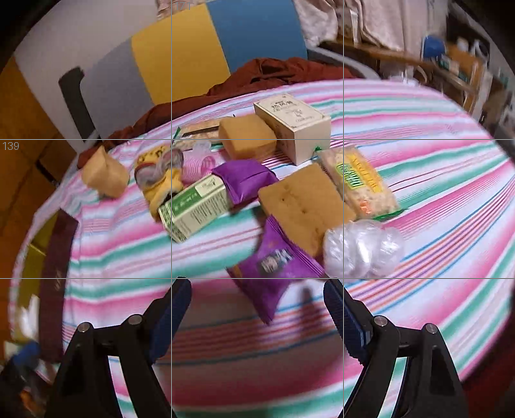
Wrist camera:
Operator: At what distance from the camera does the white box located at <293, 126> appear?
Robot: 18 centimetres
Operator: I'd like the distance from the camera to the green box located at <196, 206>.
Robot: 18 centimetres
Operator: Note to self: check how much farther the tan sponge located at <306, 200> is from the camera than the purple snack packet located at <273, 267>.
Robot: 3 centimetres
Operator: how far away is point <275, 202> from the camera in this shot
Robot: 16 centimetres
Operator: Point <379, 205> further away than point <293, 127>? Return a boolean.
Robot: false
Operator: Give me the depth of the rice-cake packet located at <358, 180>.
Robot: 17 centimetres
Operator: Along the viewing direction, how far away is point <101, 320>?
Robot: 16 centimetres
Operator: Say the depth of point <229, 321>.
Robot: 14 centimetres
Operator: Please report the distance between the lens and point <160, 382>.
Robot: 12 centimetres
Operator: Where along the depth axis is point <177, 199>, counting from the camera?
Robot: 19 centimetres
